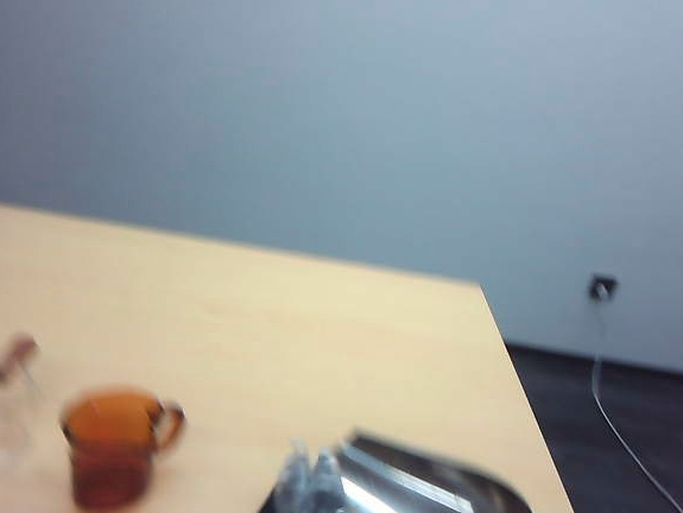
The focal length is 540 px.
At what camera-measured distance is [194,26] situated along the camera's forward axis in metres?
1.562

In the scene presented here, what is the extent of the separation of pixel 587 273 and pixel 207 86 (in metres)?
1.435

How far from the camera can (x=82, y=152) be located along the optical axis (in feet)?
5.579

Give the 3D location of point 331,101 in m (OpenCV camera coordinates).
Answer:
(-0.029, -0.480, 1.673)

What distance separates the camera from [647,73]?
1626 millimetres

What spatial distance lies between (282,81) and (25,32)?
72.0 centimetres

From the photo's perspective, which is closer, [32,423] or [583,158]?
[32,423]

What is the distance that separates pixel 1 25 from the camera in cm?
154.3

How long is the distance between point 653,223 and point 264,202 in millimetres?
1331

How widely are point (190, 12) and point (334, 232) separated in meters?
0.784

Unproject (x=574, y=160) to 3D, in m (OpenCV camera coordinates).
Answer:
(0.765, -0.314, 1.752)

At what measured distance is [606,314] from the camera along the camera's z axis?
1979 millimetres

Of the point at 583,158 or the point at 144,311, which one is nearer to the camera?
the point at 144,311

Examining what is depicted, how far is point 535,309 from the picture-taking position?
1988 millimetres

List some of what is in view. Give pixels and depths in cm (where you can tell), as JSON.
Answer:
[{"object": "cable", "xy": [621, 438]}, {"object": "wall socket", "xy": [602, 286], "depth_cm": 193.5}]

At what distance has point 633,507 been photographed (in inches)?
56.55

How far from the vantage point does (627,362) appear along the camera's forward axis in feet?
6.741

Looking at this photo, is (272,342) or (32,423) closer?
(32,423)
